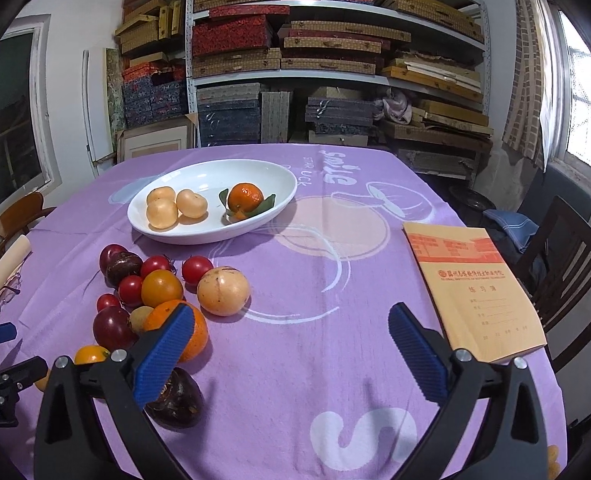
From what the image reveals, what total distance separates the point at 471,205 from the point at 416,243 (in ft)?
4.126

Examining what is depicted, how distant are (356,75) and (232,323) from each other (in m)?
1.388

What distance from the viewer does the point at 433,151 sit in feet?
3.954

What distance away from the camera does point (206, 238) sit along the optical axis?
0.800ft

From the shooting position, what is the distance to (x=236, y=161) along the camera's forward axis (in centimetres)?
42.9

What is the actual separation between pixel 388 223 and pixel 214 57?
1370mm

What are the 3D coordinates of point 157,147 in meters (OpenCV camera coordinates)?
(-0.879, -0.594, 1.245)

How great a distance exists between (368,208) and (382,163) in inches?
11.46

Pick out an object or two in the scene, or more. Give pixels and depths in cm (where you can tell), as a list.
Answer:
- white plate (202, 236): 23.6 cm
- orange (196, 338)

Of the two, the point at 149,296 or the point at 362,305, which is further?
the point at 362,305

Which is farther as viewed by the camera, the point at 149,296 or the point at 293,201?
the point at 293,201

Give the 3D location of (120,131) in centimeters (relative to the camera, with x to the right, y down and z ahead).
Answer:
(-123.4, -77.4, 120.5)

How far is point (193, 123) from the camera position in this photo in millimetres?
1205

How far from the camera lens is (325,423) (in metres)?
0.119

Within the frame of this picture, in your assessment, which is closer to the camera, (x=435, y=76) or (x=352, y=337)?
(x=352, y=337)

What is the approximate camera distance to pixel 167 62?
125.6 centimetres

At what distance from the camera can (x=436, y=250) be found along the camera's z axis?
0.260m

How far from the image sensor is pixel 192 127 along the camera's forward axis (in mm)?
1213
